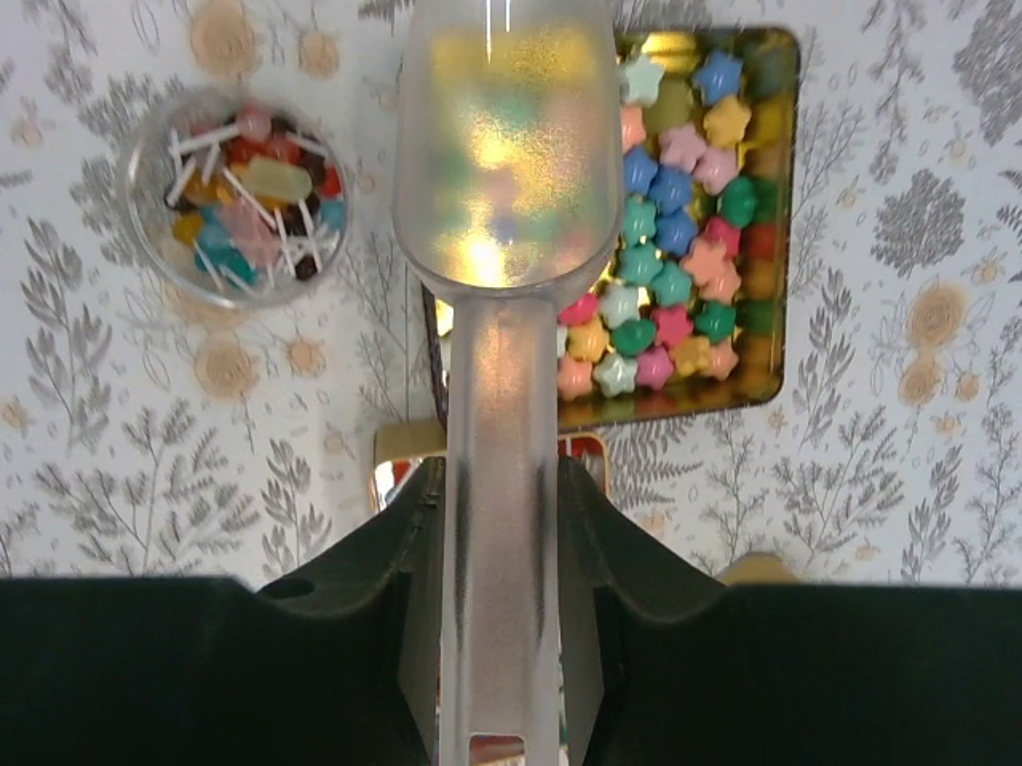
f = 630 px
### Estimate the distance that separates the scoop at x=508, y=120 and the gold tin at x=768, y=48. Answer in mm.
192 mm

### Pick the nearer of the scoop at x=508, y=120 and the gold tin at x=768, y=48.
The scoop

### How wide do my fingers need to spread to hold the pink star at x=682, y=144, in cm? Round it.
2 cm

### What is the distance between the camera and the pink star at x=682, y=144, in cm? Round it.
30 cm

